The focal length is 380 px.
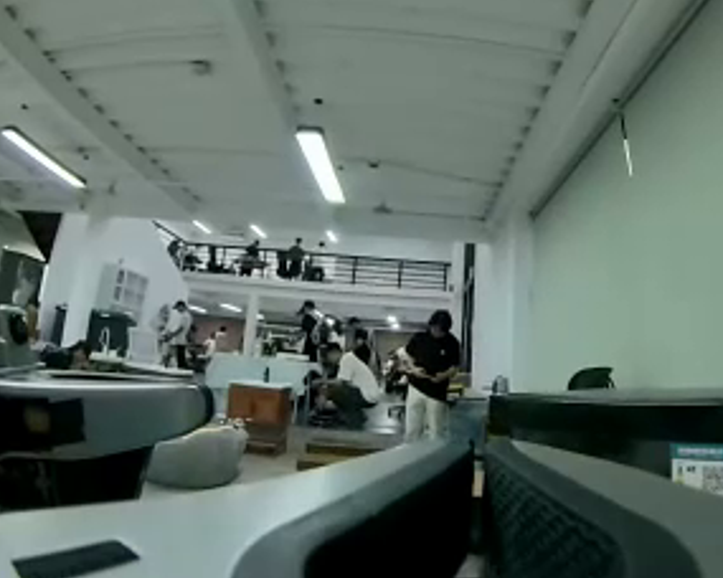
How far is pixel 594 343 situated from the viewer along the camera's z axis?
194.3 cm

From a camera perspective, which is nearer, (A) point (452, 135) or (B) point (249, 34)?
(B) point (249, 34)

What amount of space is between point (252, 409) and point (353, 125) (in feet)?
10.019

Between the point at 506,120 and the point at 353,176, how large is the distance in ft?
5.552

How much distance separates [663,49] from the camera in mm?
1179

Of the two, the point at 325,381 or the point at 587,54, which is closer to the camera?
the point at 587,54

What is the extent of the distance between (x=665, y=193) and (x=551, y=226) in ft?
4.883

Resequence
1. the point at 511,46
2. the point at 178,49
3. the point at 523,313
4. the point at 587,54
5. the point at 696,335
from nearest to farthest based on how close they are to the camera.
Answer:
the point at 696,335 → the point at 587,54 → the point at 511,46 → the point at 178,49 → the point at 523,313

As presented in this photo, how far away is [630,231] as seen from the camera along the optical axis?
5.185 ft

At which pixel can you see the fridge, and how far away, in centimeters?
(653,439), 33.3 centimeters

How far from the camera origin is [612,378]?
171.2 centimetres

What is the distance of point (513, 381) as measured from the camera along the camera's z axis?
3.128 m

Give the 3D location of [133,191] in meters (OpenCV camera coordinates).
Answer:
(-2.762, -1.083, 4.471)

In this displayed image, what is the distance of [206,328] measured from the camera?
6033mm

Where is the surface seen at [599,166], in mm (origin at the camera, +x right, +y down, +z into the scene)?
(1413, -754, 1930)

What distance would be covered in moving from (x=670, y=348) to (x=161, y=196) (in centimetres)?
507.9

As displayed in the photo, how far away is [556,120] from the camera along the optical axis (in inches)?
82.34

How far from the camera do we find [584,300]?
6.892 feet
